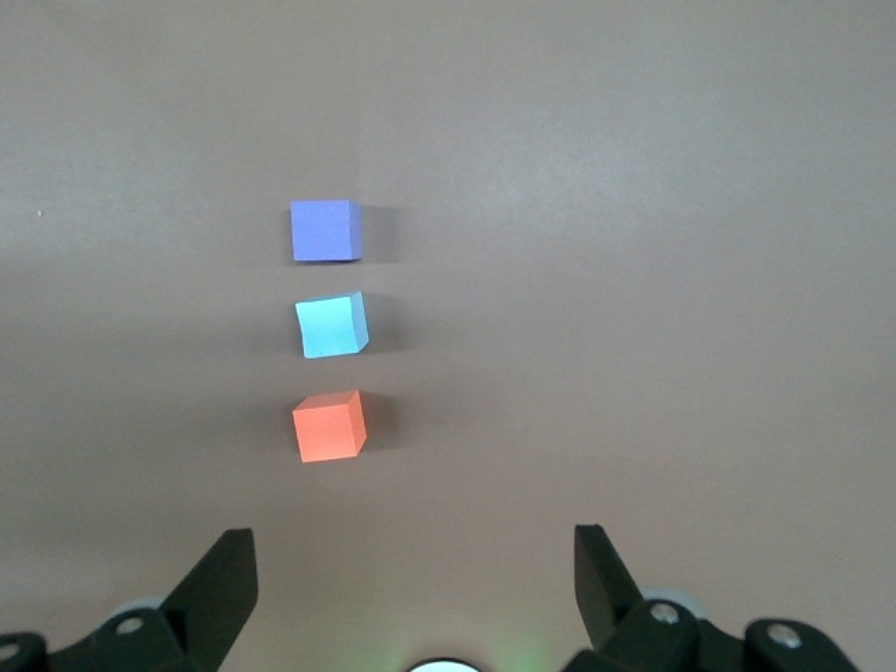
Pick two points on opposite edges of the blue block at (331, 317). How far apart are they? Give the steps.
Real size ≈ 6.0 cm
Opposite edges: (328, 297), (337, 354)
Size in the image = sqrt((337 - 328)^2 + (354 - 297)^2) = 58 px
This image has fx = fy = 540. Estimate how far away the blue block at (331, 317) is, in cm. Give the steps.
Distance from the camera = focal length * real size / size in the image = 540 * 6.0 / 58 = 55.9 cm
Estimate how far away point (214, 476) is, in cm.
66.4
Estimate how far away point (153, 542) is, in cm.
68.1
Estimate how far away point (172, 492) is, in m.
0.669
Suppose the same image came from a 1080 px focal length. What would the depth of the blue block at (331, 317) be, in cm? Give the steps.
Distance from the camera = focal length * real size / size in the image = 1080 * 6.0 / 58 = 111.7 cm
